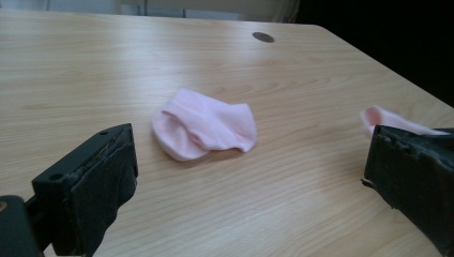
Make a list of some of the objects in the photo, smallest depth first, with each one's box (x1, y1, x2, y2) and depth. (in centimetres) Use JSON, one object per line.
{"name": "pink cloth", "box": [152, 89, 257, 162], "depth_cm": 22.0}
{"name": "pink cloth", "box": [360, 105, 448, 137], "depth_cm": 23.0}

